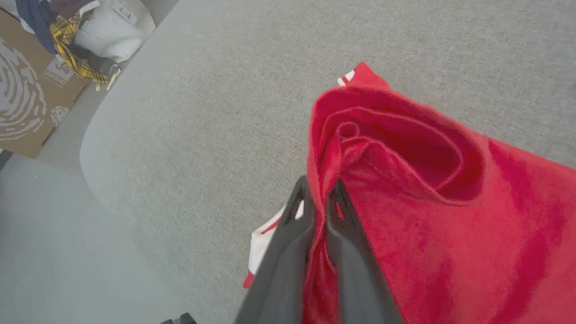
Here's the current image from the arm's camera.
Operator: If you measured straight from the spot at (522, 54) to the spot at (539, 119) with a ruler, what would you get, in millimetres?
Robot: Roughly 53 mm.
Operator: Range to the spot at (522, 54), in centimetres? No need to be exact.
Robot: Roughly 18 cm.
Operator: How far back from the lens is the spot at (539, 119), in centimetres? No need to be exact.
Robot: Roughly 16 cm.
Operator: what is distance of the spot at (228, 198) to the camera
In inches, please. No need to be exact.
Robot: Roughly 10 in.
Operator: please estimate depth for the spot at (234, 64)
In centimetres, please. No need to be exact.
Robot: Roughly 32 cm.
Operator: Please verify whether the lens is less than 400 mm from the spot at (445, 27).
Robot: Yes.
